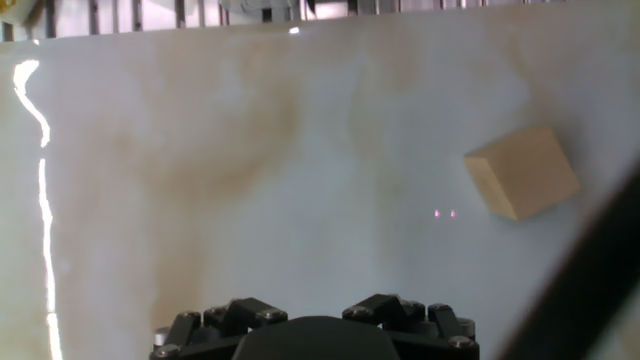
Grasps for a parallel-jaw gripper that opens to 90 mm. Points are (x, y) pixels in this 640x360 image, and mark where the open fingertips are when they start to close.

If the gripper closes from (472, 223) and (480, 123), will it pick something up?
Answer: No

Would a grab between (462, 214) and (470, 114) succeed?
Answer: No

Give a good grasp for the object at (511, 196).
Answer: [[515, 222], [524, 122]]

